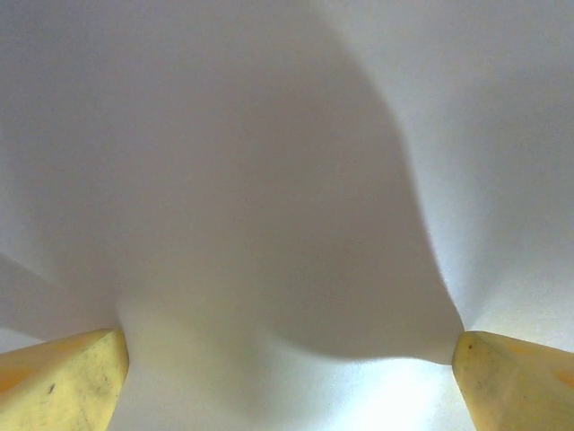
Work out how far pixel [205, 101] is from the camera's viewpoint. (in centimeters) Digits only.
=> 7.1
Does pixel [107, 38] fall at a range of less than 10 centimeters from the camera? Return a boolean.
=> True
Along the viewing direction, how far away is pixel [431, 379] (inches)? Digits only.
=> 3.7
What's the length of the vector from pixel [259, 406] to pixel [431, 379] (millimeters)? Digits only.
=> 48
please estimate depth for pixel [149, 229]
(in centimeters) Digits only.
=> 8.1
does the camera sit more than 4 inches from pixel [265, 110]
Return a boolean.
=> False
